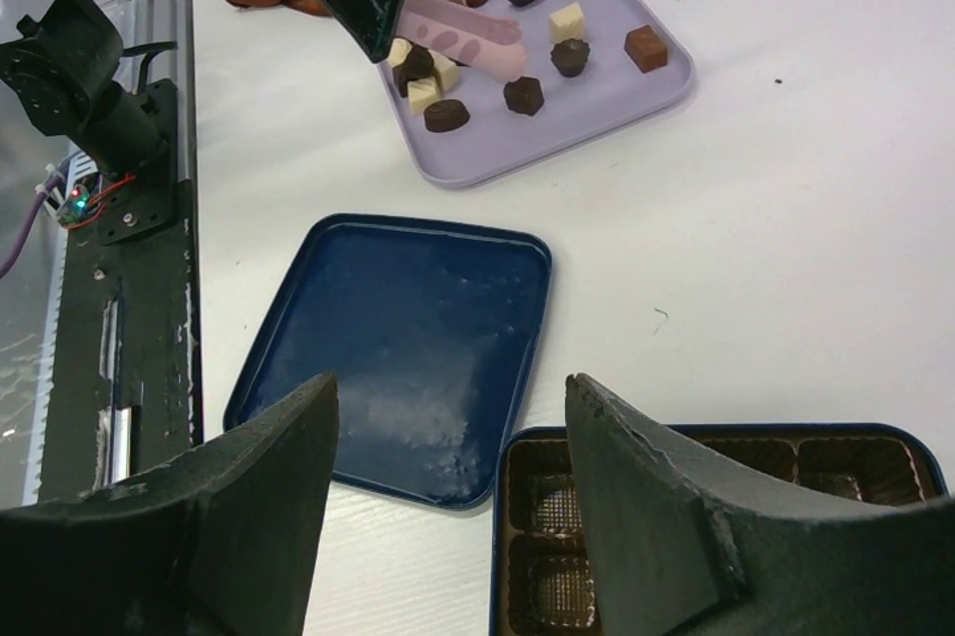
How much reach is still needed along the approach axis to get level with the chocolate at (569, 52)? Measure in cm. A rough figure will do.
36
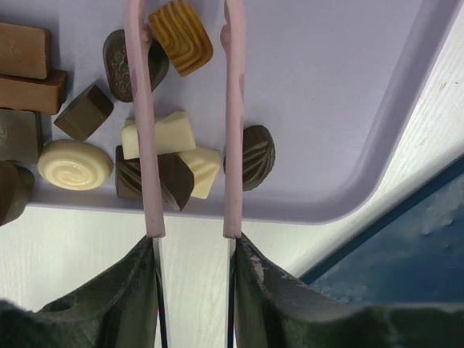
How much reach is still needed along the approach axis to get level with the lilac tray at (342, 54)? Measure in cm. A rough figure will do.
8
